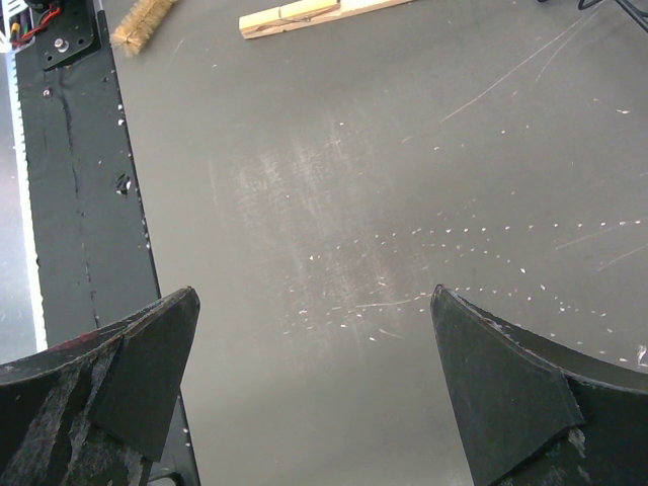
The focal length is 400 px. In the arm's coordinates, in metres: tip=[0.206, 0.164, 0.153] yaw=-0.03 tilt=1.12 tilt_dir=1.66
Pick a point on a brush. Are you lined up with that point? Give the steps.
Brush: at (147, 14)
Going straight down, the gripper lands at: (363, 319)
Offset right in the picture: about -0.203 m
Offset up in the picture: about 0.290 m
Picture right, in the arm's axes = (cos(yaw), sin(yaw)) = (cos(-0.03), sin(-0.03)) = (1.000, -0.030)
Picture up, in the arm's axes = (-sin(yaw), cos(yaw)) = (0.030, 1.000)
Move = offset right * picture right + offset up * picture up = -0.203 * (1.000, -0.030) + 0.290 * (0.030, 1.000) = (-0.194, 0.296) m
Goal = tip + move = (0.206, 0.164) + (-0.194, 0.296) = (0.012, 0.460) m
Length of the move = sqrt((-0.194)^2 + 0.296^2) = 0.354 m
Lined up (within 0.02 m)? 0.354 >= 0.02, so no
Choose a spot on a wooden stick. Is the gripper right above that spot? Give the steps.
Wooden stick: at (281, 19)
Going straight down, the gripper lands at: (363, 319)
Offset right in the picture: about -0.064 m
Offset up in the picture: about 0.252 m
Picture right, in the arm's axes = (cos(yaw), sin(yaw)) = (cos(-0.03), sin(-0.03)) = (1.000, -0.030)
Picture up, in the arm's axes = (-sin(yaw), cos(yaw)) = (0.030, 1.000)
Move = offset right * picture right + offset up * picture up = -0.064 * (1.000, -0.030) + 0.252 * (0.030, 1.000) = (-0.056, 0.254) m
Goal = tip + move = (0.206, 0.164) + (-0.056, 0.254) = (0.150, 0.418) m
Length of the move = sqrt((-0.056)^2 + 0.254^2) = 0.260 m
Lined up (within 0.02 m)? 0.260 >= 0.02, so no
